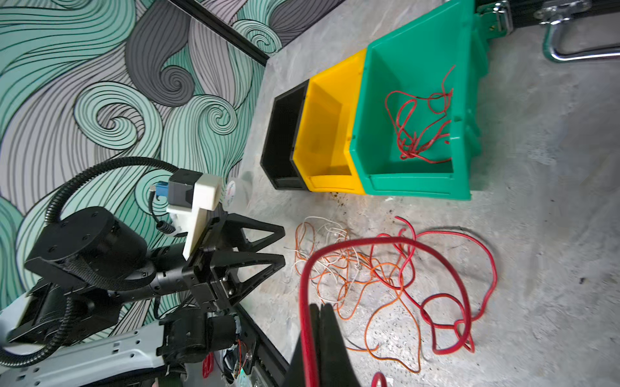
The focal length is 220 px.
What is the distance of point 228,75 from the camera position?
2.494ft

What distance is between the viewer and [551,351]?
170 mm

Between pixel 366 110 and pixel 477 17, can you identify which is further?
pixel 366 110

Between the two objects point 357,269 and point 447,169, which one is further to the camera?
point 357,269

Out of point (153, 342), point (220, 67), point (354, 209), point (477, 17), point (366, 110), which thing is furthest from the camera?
point (220, 67)

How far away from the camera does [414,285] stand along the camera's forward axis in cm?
25.5

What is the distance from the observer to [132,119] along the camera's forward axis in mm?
604

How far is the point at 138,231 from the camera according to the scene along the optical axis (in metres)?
0.631

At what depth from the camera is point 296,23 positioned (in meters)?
0.646

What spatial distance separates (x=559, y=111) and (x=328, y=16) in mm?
519

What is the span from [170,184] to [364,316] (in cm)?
27.7

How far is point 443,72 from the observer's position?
27.9 centimetres

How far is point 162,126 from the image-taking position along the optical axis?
64.8 centimetres

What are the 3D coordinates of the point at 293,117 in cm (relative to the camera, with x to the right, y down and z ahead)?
(-5.7, -15.6, 49.4)

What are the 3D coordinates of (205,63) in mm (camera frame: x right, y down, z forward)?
(-372, -389, 710)

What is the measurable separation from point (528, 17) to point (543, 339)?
27.5 centimetres

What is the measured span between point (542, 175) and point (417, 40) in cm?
18.4

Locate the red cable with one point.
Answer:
[395, 239]
